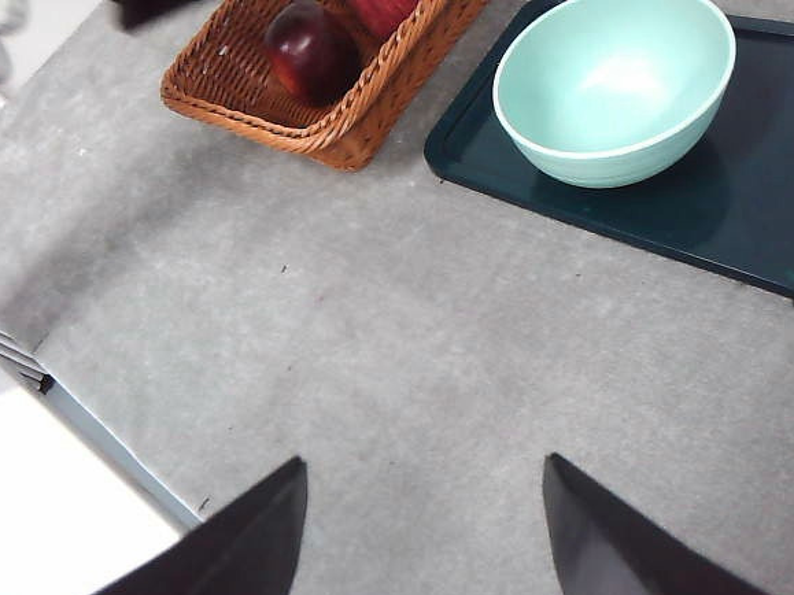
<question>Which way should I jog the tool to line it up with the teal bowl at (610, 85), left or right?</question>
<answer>right</answer>
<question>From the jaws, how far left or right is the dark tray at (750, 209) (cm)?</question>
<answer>16.7 right</answer>
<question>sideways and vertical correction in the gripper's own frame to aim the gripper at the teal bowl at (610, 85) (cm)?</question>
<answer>11.3 right, then 7.3 up</answer>
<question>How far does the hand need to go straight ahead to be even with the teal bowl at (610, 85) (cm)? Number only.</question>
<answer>29.7</answer>
